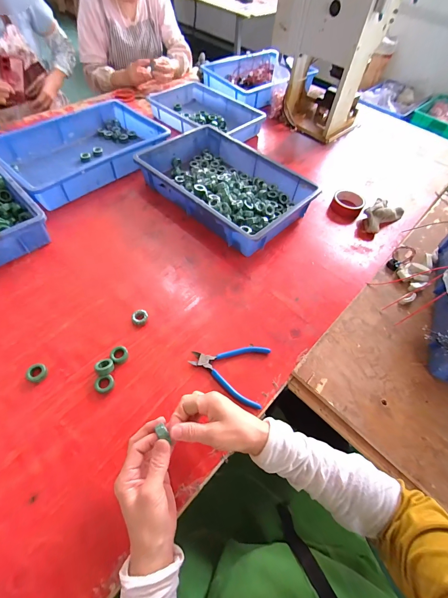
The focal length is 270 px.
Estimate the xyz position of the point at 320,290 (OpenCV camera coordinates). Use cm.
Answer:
(22.2, -2.0, 63.0)

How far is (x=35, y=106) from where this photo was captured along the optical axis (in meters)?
1.091

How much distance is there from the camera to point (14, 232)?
22.69 inches

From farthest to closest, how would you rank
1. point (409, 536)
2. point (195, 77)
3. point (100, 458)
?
point (195, 77) > point (100, 458) > point (409, 536)

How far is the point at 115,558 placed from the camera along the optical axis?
361 millimetres

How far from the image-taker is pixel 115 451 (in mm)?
425

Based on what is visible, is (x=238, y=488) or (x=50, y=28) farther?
(x=50, y=28)

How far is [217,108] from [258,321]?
3.083ft

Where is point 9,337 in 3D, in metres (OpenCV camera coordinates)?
(-0.404, 0.072, 0.518)

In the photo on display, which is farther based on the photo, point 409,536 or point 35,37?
point 35,37

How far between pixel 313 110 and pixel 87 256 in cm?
104.4

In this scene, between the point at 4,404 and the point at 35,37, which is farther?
the point at 35,37

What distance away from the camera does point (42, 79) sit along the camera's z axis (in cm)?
109.5

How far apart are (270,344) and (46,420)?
0.405m

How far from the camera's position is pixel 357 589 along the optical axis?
15.58 inches

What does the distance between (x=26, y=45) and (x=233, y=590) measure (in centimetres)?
161.4

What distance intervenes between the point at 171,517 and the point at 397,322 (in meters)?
0.543

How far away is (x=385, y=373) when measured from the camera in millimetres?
519

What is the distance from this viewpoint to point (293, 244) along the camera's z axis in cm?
70.8

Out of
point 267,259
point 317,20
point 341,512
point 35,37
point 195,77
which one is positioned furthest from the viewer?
point 195,77

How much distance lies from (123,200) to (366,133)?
97.8 cm

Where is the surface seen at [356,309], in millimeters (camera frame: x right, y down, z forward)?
(286, 24, 592)

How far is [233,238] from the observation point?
2.122 ft
